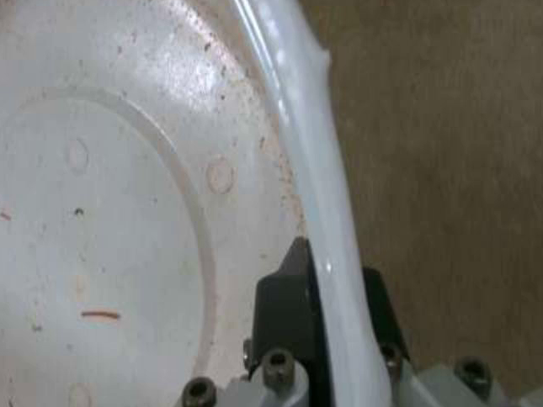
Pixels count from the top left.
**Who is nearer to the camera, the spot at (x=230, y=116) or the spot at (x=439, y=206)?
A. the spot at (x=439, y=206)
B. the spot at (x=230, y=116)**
B.

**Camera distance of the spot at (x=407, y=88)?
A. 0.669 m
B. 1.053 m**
A.

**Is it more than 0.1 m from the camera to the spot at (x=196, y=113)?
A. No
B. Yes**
B.

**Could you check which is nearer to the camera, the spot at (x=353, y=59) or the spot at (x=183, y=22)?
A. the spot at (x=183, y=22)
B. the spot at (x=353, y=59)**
A.

